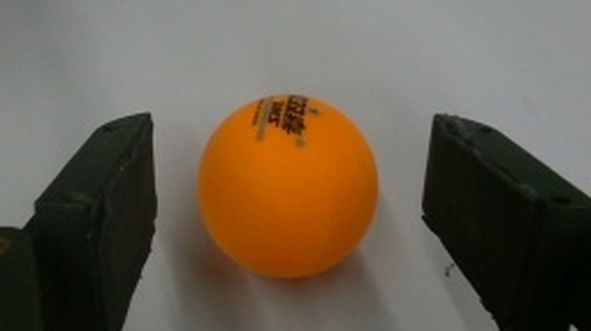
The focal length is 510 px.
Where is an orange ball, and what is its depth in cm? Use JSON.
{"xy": [288, 188], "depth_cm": 9.5}
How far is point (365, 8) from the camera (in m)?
0.163
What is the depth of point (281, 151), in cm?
9.6
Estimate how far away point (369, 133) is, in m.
0.142
